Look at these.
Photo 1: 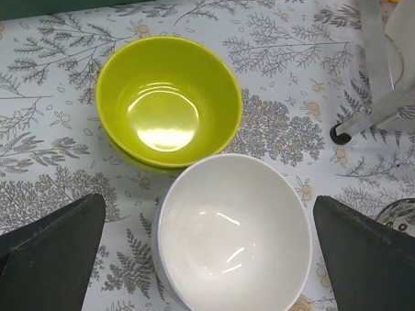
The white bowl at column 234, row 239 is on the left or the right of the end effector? right
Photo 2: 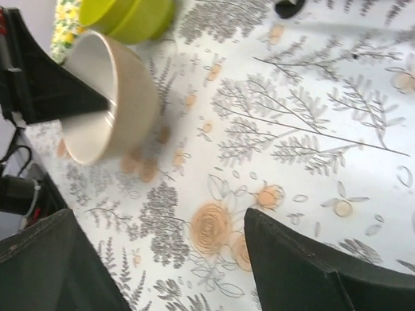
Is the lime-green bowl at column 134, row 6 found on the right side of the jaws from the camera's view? no
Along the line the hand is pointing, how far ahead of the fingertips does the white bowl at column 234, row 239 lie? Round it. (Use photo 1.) 6 centimetres
